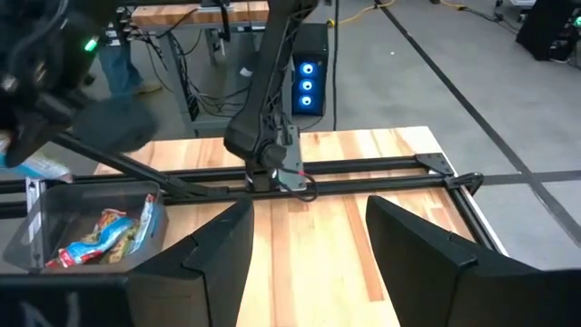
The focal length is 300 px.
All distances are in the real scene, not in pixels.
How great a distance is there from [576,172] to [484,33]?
200.8cm

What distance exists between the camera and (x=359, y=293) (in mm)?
446

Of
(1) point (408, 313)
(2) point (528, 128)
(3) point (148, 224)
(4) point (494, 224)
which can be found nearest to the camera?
(1) point (408, 313)

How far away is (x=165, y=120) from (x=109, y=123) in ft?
6.33

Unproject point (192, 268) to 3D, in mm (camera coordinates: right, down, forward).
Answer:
(-19, 21, 58)

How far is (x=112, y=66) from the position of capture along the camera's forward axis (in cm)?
183.5

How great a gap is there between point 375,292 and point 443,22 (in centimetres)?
372.1

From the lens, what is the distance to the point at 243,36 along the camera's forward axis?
2.51 m

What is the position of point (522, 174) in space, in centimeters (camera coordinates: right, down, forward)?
(137.0, 8.3, 171.5)

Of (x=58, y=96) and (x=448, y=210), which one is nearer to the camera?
(x=58, y=96)

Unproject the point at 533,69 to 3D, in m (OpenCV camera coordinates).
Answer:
(2.147, -0.799, 2.567)

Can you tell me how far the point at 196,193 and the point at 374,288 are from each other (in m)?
0.34

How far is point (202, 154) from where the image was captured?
652 mm

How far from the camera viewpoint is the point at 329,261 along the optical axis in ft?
1.58

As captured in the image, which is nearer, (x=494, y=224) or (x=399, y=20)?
(x=494, y=224)

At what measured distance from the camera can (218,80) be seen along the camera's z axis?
219.8 centimetres

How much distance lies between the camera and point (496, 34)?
3075 millimetres

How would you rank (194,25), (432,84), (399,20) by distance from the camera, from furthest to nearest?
(399,20) → (432,84) → (194,25)

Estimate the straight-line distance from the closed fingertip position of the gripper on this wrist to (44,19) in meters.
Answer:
0.24

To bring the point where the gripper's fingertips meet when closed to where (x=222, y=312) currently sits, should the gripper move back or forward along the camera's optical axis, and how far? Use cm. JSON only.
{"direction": "back", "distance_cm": 3.8}

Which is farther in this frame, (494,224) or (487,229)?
(494,224)

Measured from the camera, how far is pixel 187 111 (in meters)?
1.61

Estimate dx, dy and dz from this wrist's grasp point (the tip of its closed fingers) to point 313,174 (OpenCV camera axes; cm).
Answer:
(4.0, 1.0, 49.1)

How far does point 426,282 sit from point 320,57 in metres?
1.83

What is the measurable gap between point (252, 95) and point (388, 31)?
3.18 m

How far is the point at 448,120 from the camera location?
2.08 metres

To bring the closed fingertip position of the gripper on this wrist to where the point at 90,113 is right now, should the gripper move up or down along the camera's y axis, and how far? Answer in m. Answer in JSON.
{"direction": "up", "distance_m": 0.057}
